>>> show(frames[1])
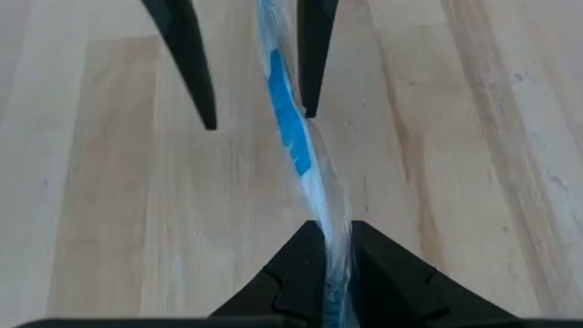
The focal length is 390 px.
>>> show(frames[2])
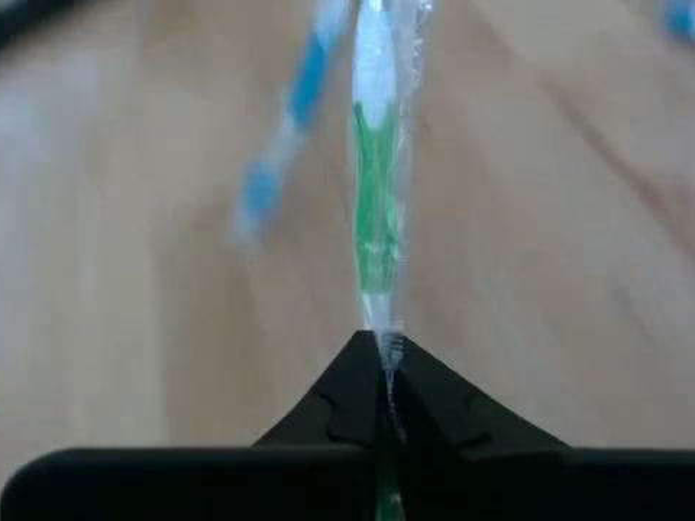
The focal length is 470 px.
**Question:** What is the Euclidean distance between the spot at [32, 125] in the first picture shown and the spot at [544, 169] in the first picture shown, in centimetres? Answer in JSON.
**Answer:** {"estimate_cm": 29.1}

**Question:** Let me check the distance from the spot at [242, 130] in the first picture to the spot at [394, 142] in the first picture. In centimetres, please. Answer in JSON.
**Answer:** {"estimate_cm": 8.5}

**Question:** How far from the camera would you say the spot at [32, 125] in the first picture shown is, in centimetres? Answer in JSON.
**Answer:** {"estimate_cm": 23.6}

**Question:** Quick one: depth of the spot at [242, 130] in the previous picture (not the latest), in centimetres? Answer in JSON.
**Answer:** {"estimate_cm": 22.5}

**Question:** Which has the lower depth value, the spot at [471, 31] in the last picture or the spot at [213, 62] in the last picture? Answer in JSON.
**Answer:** {"estimate": "spot at [471, 31] in the last picture"}

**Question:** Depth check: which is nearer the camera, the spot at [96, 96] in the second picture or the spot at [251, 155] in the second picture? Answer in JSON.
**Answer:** {"estimate": "spot at [251, 155] in the second picture"}

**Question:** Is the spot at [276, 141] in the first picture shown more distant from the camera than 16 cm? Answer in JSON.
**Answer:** {"estimate": true}

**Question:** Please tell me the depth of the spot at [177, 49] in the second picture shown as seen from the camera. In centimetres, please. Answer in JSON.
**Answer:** {"estimate_cm": 29.8}

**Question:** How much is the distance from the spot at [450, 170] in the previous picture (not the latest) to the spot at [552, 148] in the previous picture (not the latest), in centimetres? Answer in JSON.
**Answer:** {"estimate_cm": 5.7}

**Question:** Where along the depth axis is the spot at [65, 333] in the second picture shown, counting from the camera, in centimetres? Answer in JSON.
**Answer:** {"estimate_cm": 21.3}

